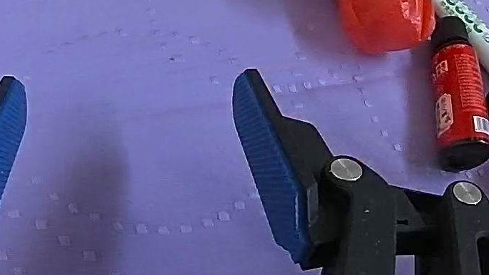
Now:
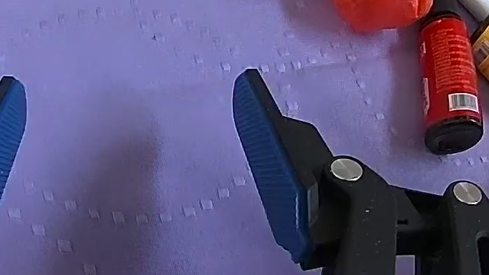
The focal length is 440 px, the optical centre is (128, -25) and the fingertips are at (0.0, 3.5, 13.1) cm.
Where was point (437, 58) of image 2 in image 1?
[448, 82]
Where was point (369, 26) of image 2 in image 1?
[375, 48]
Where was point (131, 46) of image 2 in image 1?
[149, 67]
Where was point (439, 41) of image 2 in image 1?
[449, 66]
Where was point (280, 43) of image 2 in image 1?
[291, 64]
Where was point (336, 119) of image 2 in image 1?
[343, 133]
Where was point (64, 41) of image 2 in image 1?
[85, 61]
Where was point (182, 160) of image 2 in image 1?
[199, 174]
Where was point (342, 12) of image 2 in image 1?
[350, 34]
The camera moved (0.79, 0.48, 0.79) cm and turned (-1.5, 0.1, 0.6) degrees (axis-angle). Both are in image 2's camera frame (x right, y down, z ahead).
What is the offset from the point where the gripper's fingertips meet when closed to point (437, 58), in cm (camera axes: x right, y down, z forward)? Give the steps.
Same point in image 1: (448, 82)
Lens distortion: too large to triangulate
Depth by eye: about 14.0 cm
Right of the camera: about 12.2 cm
Down from the camera: about 3.3 cm
From the fingertips = (right, down, depth) - fingertips = (12.2, 3.3, 14.0) - (0.0, 3.5, 13.1) = (12.2, -0.2, 0.9) cm
Between the fingers? no
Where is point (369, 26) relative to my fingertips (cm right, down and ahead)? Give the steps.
Same point in image 1: (375, 48)
Lens distortion: too large to triangulate
Depth by eye: about 15.8 cm
Right of the camera: about 9.7 cm
Down from the camera: about 2.0 cm
From the fingertips = (right, down, depth) - fingertips = (9.7, 2.0, 15.8) - (0.0, 3.5, 13.1) = (9.7, -1.5, 2.7) cm
Between the fingers? no
